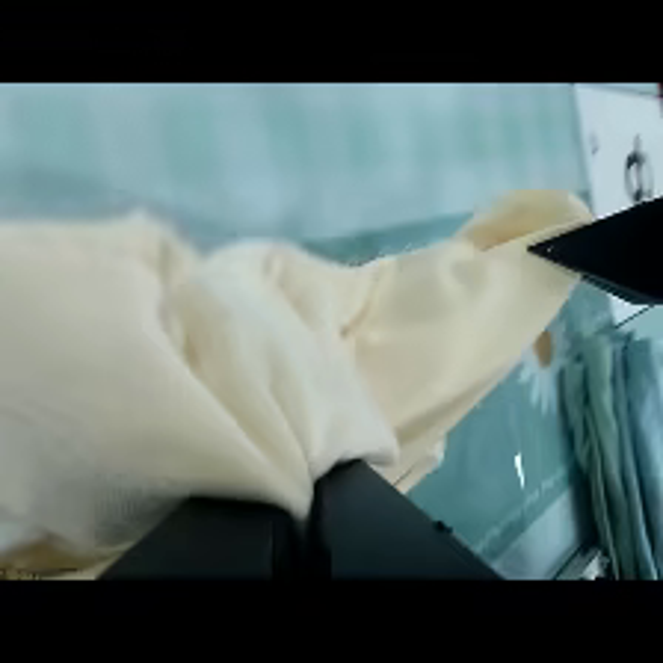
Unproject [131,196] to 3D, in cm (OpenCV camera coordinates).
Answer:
(-9.0, -7.4, 36.0)

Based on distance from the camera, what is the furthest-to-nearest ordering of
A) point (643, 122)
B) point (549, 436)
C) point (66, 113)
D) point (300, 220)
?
point (643, 122)
point (549, 436)
point (300, 220)
point (66, 113)

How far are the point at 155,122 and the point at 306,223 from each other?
121 millimetres

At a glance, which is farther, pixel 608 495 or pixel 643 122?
pixel 643 122

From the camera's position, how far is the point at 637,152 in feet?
3.113

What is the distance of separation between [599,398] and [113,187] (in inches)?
20.82

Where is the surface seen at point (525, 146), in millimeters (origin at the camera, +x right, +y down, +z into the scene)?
(212, -193, 696)

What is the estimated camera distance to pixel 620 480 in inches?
27.02

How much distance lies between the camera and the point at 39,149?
1.060ft

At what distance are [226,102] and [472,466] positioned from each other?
1.077 ft

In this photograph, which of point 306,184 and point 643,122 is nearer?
point 306,184

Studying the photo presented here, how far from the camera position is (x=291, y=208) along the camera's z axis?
1.464ft

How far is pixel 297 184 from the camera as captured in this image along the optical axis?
450 millimetres

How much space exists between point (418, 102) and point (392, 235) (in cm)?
12.3

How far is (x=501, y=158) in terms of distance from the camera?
2.157 feet

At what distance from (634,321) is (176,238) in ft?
2.146

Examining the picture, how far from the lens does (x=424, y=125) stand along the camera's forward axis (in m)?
0.566

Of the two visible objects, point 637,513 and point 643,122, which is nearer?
point 637,513

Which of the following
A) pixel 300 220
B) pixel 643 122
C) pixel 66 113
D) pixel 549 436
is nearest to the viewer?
pixel 66 113

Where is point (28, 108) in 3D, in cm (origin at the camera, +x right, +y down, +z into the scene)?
(-12.6, -10.5, 31.9)

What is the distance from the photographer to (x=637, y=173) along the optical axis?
94.1 centimetres

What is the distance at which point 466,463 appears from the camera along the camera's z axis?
55.1 centimetres

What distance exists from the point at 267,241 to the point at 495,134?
0.326 meters
